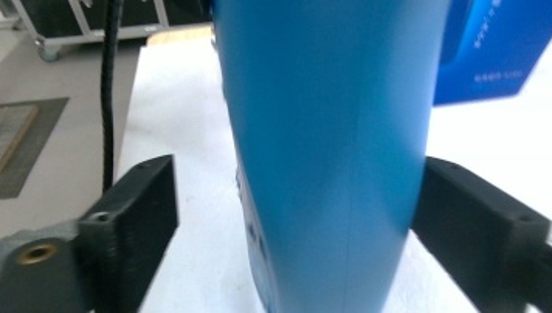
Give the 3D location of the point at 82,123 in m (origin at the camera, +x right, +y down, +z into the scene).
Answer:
(-0.840, -0.145, 1.425)

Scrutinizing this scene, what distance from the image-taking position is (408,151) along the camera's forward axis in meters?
0.079

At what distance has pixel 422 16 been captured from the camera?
61 millimetres

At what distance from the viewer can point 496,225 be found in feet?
0.232

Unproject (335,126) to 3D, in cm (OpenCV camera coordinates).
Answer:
(1.2, -0.6, 6.8)

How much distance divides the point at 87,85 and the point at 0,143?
0.484 meters

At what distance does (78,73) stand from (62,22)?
0.265 meters

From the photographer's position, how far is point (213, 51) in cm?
42.4

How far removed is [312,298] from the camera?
12.0cm

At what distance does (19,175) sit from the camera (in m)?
1.208

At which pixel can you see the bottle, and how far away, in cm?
[321, 144], 7.0 cm

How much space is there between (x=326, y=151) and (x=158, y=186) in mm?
45

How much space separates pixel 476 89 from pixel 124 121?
1349 mm

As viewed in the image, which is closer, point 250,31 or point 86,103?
point 250,31

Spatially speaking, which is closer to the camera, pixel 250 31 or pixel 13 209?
pixel 250 31

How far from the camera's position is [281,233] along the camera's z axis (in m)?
0.092

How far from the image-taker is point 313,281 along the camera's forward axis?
4.53 inches

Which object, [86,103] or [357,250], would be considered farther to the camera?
[86,103]
